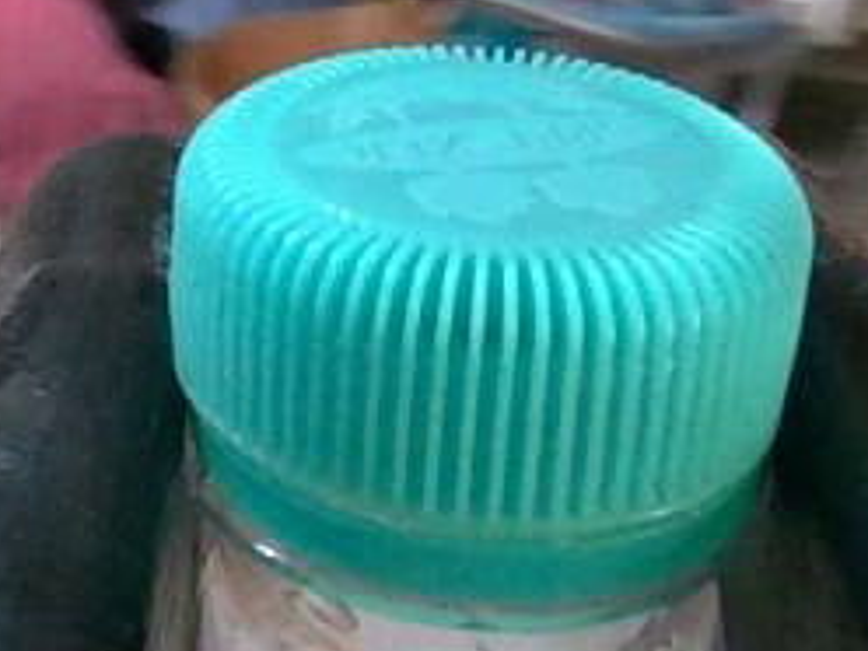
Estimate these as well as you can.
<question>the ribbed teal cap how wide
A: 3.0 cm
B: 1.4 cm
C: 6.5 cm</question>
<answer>A</answer>
